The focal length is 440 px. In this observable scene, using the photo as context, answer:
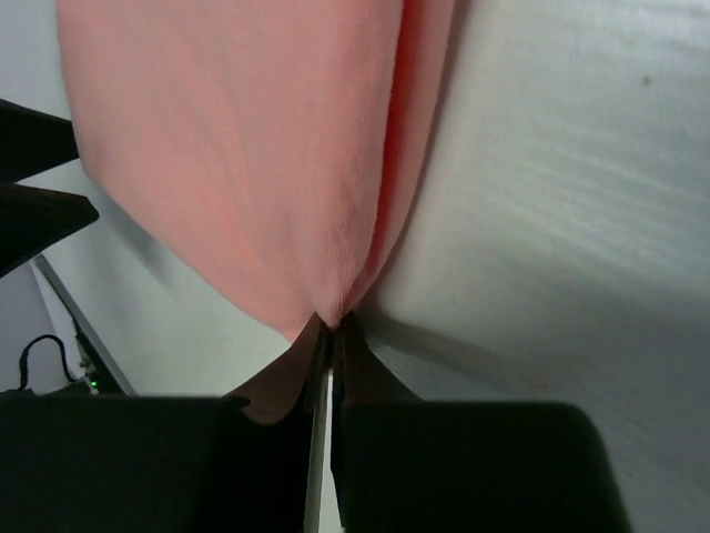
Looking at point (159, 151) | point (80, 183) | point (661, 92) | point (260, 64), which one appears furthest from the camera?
point (80, 183)

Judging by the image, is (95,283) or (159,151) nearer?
(159,151)

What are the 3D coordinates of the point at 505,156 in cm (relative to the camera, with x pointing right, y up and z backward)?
(3.2, 2.5, -9.2)

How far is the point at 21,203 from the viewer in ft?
0.670

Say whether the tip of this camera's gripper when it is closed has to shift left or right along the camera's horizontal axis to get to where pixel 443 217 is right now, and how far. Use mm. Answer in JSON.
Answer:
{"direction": "right", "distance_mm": 28}

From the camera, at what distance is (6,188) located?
0.200 m

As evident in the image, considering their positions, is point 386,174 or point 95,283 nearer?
point 386,174

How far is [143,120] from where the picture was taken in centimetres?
19.8

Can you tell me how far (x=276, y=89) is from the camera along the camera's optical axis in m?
0.125

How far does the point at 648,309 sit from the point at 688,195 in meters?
0.022

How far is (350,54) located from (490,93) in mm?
32

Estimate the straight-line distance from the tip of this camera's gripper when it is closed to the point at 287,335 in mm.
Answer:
27

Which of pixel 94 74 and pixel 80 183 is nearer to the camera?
pixel 94 74

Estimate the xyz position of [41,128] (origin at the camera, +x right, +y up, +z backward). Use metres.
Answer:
(-0.192, 0.089, -0.263)

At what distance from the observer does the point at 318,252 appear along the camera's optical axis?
0.124 meters

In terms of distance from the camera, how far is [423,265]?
0.388 feet

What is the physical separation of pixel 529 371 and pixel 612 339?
0.022 meters

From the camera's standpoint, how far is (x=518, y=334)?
0.340 ft

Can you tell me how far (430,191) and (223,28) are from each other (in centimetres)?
8.7

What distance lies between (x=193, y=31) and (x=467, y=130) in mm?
110

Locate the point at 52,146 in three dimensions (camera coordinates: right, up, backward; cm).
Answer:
(-19.1, 8.0, -27.2)

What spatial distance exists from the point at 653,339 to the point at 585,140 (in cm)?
4.0

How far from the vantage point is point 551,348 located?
0.098 metres

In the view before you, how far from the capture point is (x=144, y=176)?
8.10 inches

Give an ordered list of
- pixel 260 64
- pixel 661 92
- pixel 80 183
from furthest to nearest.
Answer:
pixel 80 183 > pixel 260 64 > pixel 661 92

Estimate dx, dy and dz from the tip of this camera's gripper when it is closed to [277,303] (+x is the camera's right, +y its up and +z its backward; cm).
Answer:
(-2.3, 0.5, -1.5)

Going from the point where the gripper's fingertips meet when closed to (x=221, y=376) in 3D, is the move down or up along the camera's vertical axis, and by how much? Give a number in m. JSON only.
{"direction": "down", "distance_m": 0.044}
